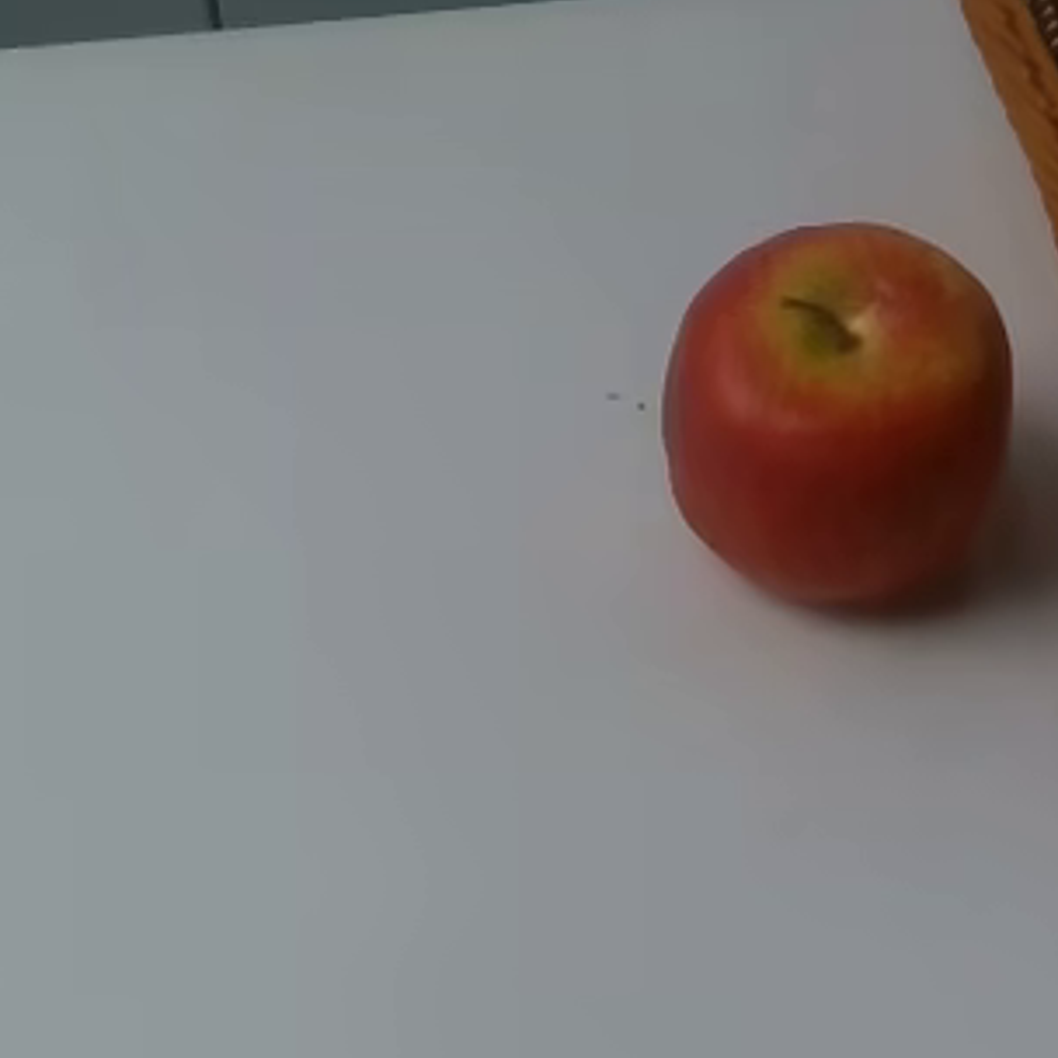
Tell me how wide the red apple is. Measure in centimeters. ~7.6 cm.
Camera distance of the red apple? Measure in centimeters. ~45.5 cm.
